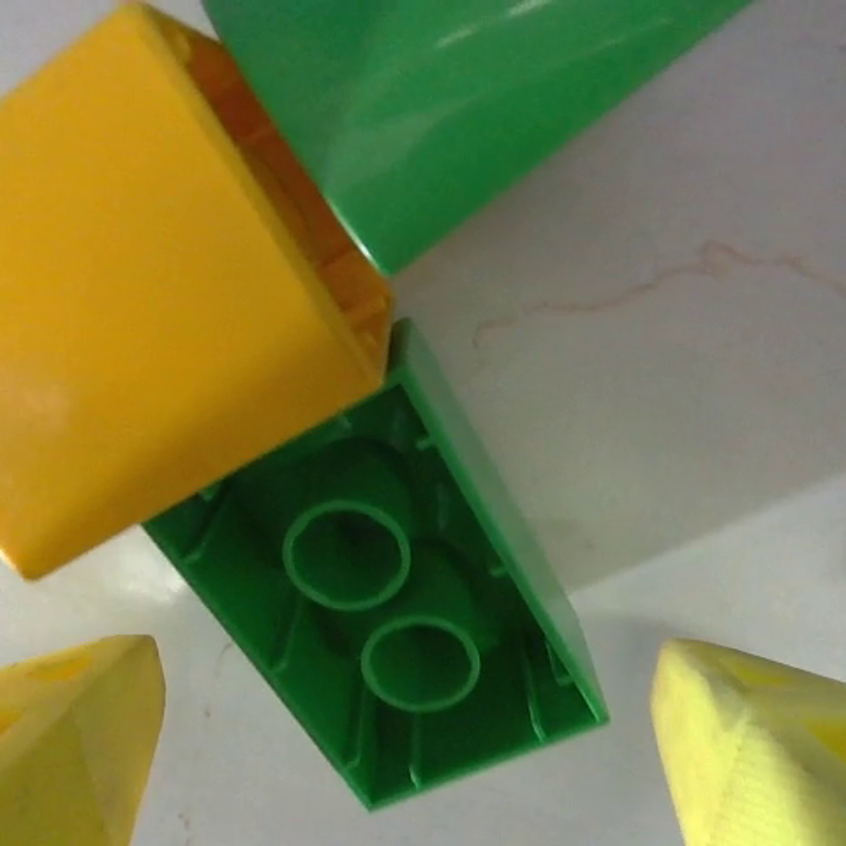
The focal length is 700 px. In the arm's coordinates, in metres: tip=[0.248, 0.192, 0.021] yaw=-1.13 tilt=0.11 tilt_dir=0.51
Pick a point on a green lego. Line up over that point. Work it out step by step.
Green lego: pixel (365, 559)
Where the gripper would land: (410, 670)
Offset right in the image ≈ -0.005 m
Offset up in the image ≈ 0.024 m
Image right, in the arm's axes = (cos(yaw), sin(yaw)) = (cos(-1.13), sin(-1.13)) = (0.427, -0.904)
Image up, in the arm's axes = (-sin(yaw), cos(yaw)) = (0.904, 0.427)
Move = offset right · image right + offset up · image up = -0.005 · (0.427, -0.904) + 0.024 · (0.904, 0.427) = (0.020, 0.015) m
Target = tip + move = (0.248, 0.192) + (0.020, 0.015) = (0.268, 0.207) m
Distance to move = √(0.020² + 0.015²) = 0.025 m
Already lined up (within 0.02 m)? 0.025 ≥ 0.02, so no
